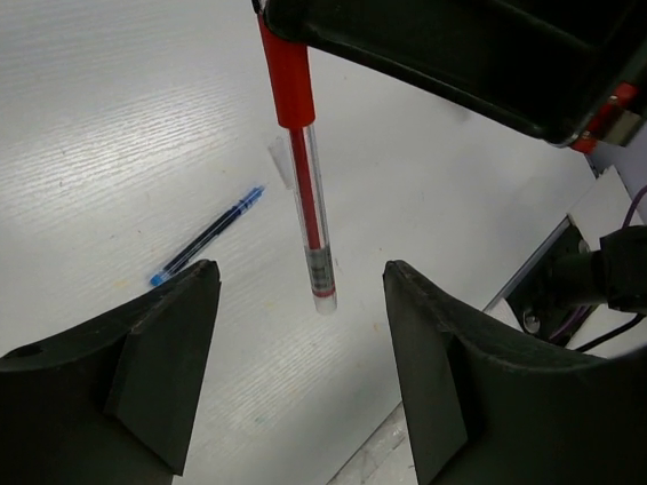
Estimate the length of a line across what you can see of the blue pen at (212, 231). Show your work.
Actual span: about 11.7 cm
Endpoints: (152, 286), (262, 187)
Span in the image = sqrt((262 - 152)^2 + (286 - 187)^2) = 148 px
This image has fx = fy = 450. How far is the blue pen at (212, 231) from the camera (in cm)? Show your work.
Depth = focal length * actual span / span in the image = 450 * 11.7 / 148 = 35.6 cm
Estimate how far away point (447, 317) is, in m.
0.092
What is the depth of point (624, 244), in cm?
46.1
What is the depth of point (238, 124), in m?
0.375
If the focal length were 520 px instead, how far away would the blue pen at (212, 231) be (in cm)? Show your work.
Depth = focal length * actual span / span in the image = 520 * 11.7 / 148 = 41.1 cm
